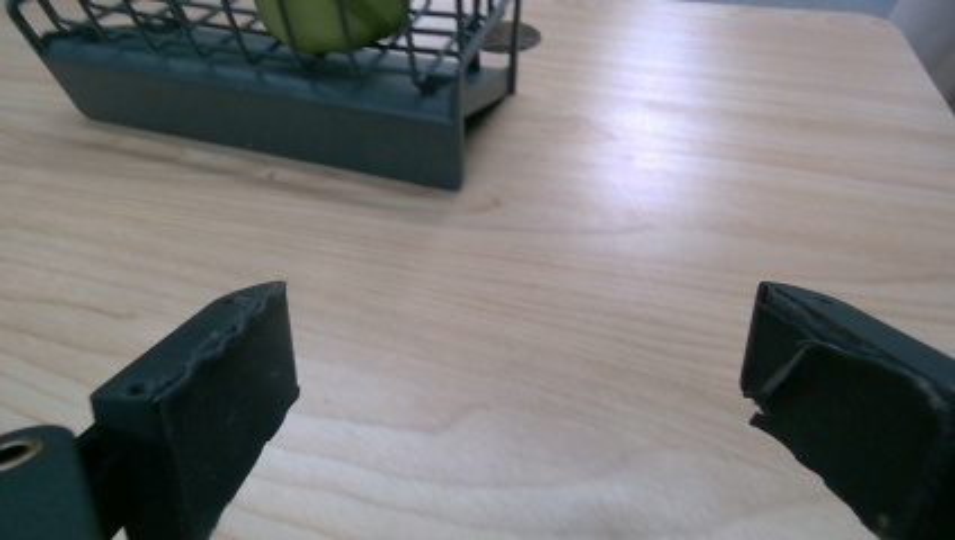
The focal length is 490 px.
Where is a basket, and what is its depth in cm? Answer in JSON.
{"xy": [271, 111], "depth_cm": 22.9}
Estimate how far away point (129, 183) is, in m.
0.239
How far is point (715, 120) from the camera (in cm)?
25.8
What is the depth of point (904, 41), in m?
0.308
